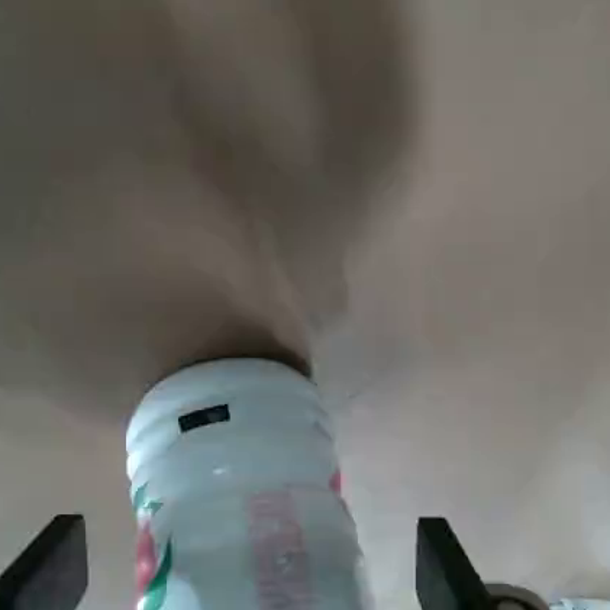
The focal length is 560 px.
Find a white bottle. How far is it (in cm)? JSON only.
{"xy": [251, 588], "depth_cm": 12.6}
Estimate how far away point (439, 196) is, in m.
0.13
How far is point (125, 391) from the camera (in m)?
0.17
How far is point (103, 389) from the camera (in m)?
0.17
